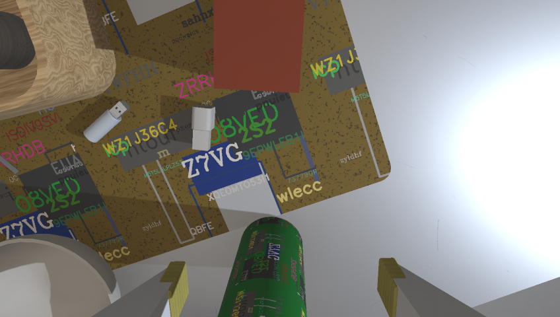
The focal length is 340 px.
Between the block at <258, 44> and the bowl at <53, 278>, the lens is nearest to the block.
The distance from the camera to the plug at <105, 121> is 26.0 cm.
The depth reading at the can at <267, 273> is 20.5 cm.
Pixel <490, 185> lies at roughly 27.5 cm from the camera.
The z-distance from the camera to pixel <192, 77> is 26.1 cm.
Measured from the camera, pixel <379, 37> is 24.9 cm away.
